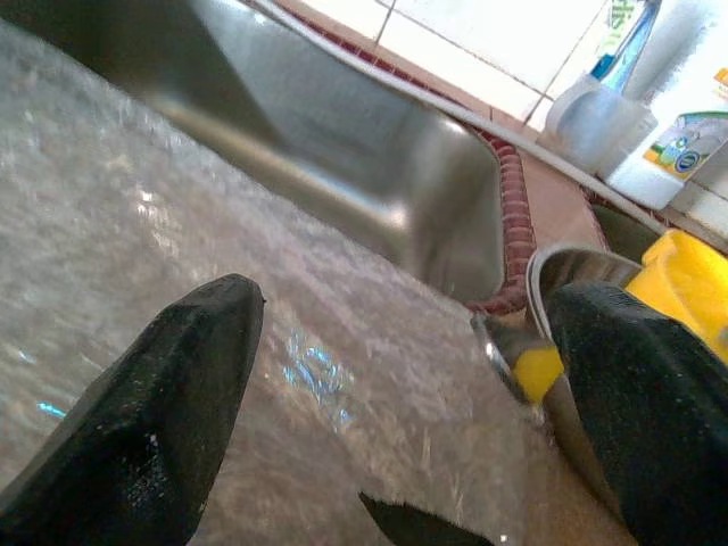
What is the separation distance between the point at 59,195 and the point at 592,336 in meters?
0.127

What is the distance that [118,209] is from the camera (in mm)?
120

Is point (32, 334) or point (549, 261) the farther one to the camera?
point (549, 261)

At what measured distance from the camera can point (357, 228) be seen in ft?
1.596

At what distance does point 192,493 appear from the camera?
0.227 ft

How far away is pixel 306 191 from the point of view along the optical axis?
1.627 ft

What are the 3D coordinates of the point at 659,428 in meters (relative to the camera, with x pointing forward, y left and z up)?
(0.068, -0.044, -0.024)

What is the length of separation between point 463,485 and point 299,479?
3.9 centimetres

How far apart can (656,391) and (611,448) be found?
0.060 feet

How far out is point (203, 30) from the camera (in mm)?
450

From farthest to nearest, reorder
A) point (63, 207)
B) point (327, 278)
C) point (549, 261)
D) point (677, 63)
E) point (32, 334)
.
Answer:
point (677, 63)
point (549, 261)
point (327, 278)
point (63, 207)
point (32, 334)

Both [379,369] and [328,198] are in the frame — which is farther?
[328,198]

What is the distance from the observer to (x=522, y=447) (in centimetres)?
12.3

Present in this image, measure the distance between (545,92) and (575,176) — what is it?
0.133 metres

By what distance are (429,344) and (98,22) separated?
434 millimetres

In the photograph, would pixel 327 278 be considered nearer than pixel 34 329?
No

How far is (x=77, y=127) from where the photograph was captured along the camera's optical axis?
0.136 metres

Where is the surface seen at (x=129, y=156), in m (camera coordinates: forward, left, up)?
(0.136, 0.069, 0.033)

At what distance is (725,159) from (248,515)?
58.7 cm

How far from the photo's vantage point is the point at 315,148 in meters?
0.490

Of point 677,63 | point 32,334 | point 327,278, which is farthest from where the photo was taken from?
point 677,63

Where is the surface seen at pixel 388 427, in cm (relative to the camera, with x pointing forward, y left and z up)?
(10.8, -0.6, -3.8)

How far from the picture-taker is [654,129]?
421mm
